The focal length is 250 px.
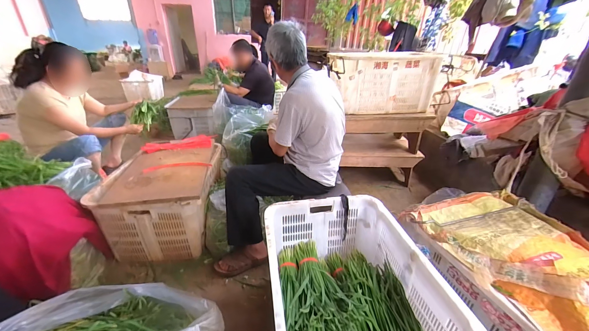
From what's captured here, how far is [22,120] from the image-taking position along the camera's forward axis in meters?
1.391

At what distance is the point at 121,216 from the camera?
1.030m

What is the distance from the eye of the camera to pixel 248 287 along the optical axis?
107.9cm

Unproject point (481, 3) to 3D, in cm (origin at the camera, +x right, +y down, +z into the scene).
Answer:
(118.5, -102.6, 160.0)

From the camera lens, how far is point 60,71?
1414 millimetres

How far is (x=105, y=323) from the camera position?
2.454 feet

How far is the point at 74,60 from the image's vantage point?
1.455 meters

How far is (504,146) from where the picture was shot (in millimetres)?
1098

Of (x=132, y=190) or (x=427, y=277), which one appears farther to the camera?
(x=132, y=190)

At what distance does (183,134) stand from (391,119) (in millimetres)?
1987

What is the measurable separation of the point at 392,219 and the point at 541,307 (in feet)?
1.347

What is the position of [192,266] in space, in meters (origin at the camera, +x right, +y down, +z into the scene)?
(-0.472, 0.467, 1.166)

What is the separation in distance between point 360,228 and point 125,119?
5.820 ft

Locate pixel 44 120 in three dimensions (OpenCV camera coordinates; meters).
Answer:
(-1.428, -0.258, 1.446)

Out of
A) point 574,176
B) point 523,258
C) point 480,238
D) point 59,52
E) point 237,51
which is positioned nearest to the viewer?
point 523,258

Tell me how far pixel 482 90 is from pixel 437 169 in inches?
21.40

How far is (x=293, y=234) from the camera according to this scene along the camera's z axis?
1088 mm

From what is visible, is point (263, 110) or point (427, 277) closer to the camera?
point (427, 277)

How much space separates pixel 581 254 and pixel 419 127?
0.970 meters

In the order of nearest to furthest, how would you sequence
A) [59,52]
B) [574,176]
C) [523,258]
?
[523,258] < [574,176] < [59,52]

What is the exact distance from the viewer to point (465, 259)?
725 millimetres

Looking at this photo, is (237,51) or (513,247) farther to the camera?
(237,51)

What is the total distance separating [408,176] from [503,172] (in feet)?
2.080
